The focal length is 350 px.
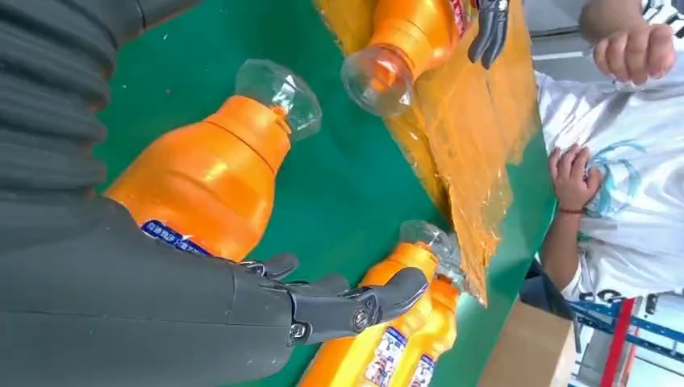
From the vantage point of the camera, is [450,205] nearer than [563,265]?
Yes

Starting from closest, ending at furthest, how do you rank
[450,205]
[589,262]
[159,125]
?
1. [159,125]
2. [450,205]
3. [589,262]

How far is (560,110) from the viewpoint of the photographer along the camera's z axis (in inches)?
29.68

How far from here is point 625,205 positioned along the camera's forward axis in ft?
2.345

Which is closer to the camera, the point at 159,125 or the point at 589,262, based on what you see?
the point at 159,125

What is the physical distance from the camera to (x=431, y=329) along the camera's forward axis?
400 millimetres

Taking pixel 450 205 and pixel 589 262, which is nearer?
pixel 450 205

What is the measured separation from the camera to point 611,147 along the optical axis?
73.0 centimetres

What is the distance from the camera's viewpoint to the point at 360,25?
1.003ft

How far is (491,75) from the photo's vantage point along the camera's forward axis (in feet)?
1.604

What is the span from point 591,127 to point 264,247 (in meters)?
0.781

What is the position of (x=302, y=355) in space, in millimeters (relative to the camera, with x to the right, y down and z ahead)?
(-39, 155, 337)

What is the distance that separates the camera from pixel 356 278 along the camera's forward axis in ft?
1.226

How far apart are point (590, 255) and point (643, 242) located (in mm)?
101

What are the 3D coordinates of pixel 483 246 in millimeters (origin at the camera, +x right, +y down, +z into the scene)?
(239, 85, 589)

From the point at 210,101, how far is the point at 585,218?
33.21 inches

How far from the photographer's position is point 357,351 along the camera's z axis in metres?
0.322

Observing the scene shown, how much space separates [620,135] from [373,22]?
2.280 feet

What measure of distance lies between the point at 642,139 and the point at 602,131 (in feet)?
0.229

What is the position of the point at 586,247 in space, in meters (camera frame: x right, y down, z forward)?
(0.558, 0.116, 0.788)

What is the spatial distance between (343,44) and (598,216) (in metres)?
0.740

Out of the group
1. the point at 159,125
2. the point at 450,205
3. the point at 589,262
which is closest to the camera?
the point at 159,125

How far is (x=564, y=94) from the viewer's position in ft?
2.495
